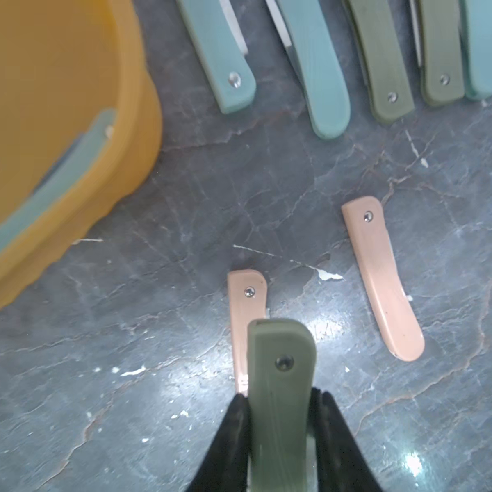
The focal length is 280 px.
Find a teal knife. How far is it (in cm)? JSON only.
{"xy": [210, 17], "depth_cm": 13.1}
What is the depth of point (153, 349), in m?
0.159
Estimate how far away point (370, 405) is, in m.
0.180
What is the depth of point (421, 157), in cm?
16.2
